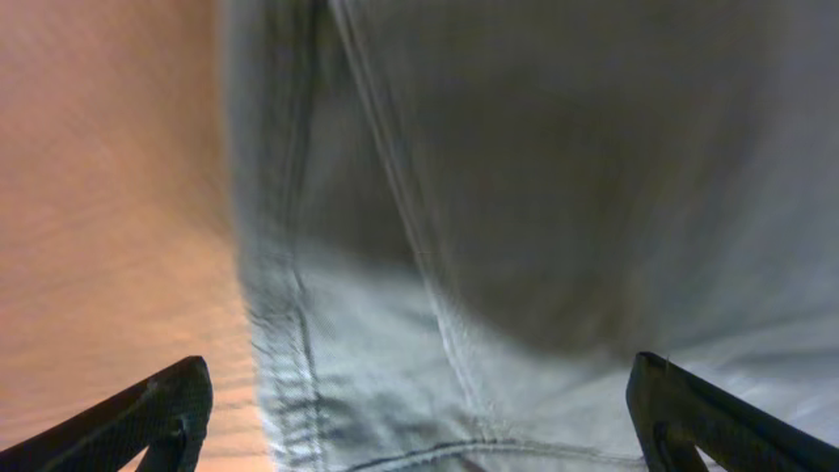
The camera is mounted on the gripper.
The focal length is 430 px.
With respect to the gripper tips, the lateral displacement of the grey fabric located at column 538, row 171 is thirty-one millimetres to the right.
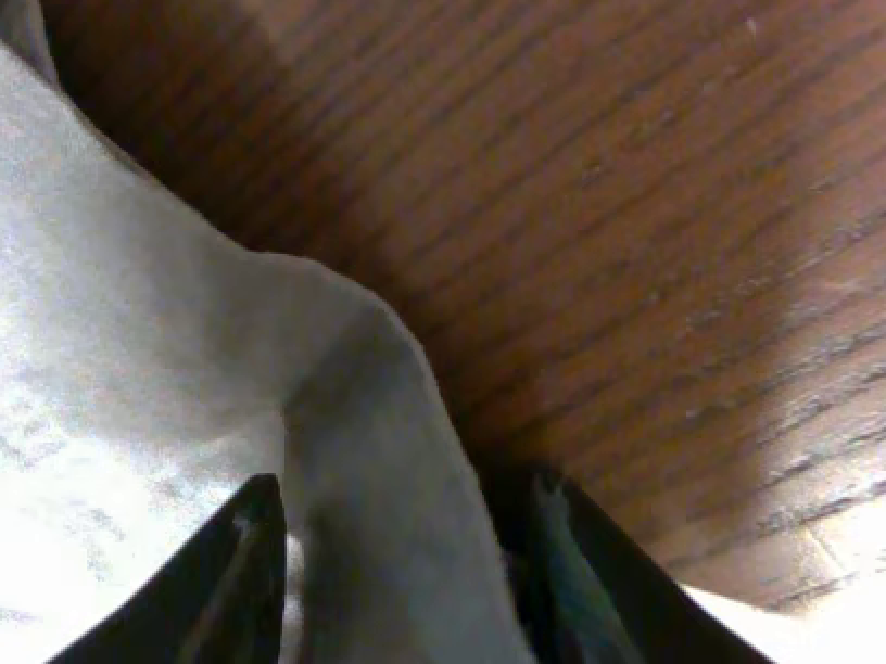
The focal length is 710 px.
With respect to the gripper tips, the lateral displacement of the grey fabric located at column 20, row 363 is sixty millimetres to the left.
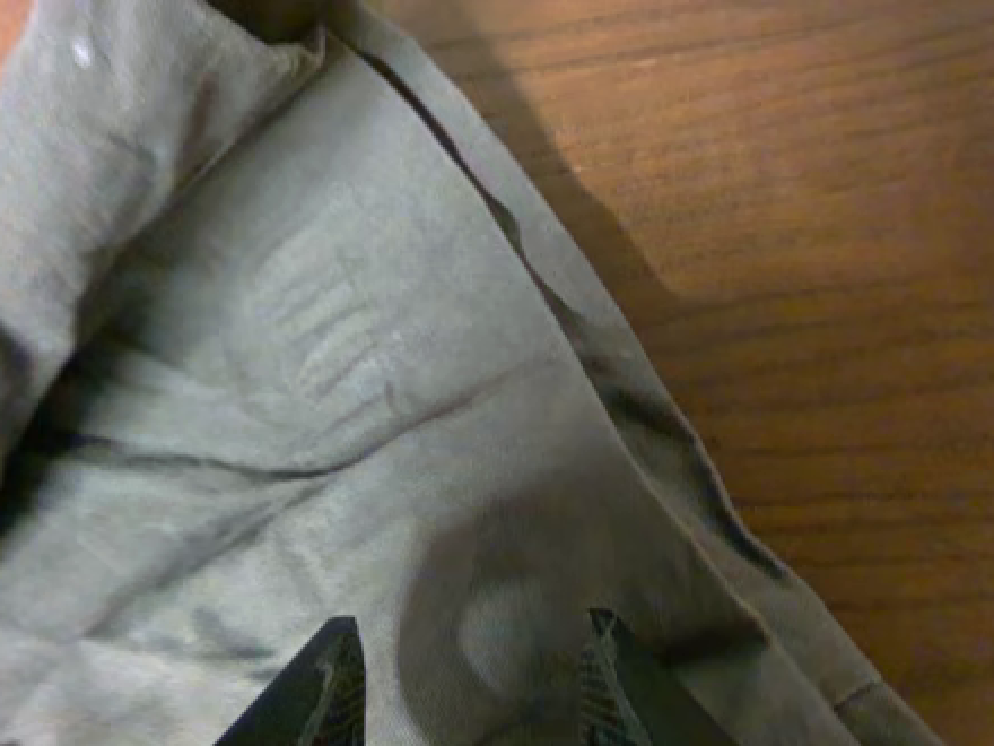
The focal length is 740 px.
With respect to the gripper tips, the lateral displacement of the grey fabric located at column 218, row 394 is sixty-one millimetres to the left.
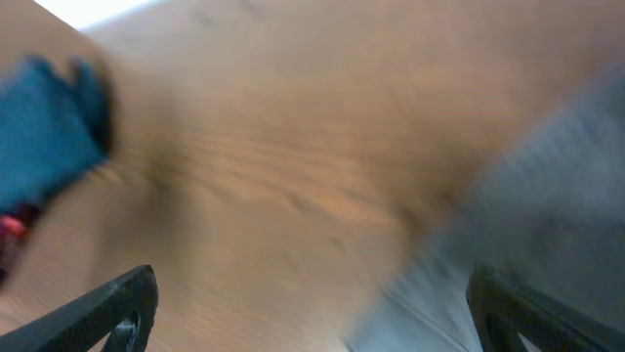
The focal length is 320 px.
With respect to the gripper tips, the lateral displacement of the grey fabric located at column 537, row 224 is one hundred nineteen millimetres to the right.
